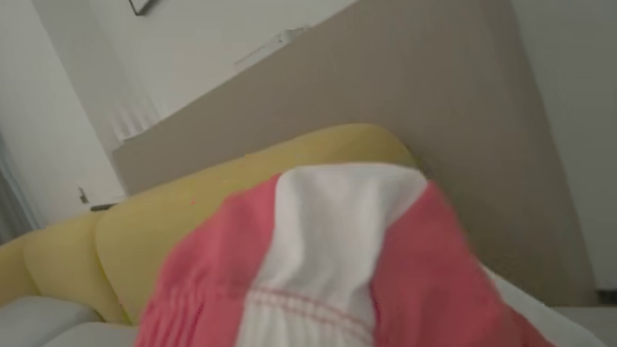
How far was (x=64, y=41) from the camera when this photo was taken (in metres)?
1.524

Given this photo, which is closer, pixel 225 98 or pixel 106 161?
pixel 225 98

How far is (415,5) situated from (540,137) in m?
0.377

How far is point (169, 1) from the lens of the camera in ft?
4.586

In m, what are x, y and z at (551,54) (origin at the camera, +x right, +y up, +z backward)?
(0.502, 0.247, -0.873)

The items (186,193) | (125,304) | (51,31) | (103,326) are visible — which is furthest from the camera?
(51,31)

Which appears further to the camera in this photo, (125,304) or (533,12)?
(125,304)

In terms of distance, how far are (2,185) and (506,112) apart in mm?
3437

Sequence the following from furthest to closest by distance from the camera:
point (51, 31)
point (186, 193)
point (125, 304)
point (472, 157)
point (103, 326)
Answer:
point (51, 31) → point (125, 304) → point (103, 326) → point (186, 193) → point (472, 157)

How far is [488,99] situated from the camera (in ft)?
2.435

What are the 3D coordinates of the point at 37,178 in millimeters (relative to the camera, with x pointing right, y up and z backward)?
(-1784, -35, -2264)

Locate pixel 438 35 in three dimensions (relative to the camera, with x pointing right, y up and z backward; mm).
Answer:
(234, 252, -741)

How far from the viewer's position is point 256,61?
1.042 metres

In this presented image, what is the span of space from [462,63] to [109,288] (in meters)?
1.350

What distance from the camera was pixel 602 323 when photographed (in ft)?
1.656

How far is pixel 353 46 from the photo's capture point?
2.729 ft

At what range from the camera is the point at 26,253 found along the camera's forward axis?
197.7 centimetres

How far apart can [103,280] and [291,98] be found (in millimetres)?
1018

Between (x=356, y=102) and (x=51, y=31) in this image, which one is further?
(x=51, y=31)

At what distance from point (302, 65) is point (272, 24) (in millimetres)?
382

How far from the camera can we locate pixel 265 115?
103.1 centimetres

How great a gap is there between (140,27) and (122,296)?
111.2cm

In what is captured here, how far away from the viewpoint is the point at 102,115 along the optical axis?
5.242 ft
